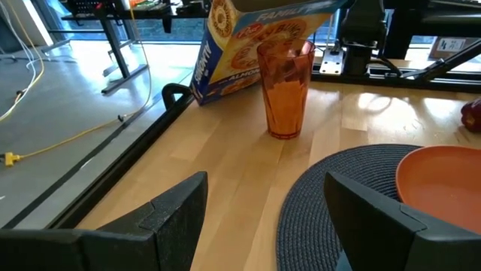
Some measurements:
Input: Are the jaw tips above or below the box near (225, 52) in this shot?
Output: below
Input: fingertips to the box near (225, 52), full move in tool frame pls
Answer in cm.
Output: 4.0 left; 5.1 up; 32.5 forward
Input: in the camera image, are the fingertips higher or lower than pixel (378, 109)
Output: lower
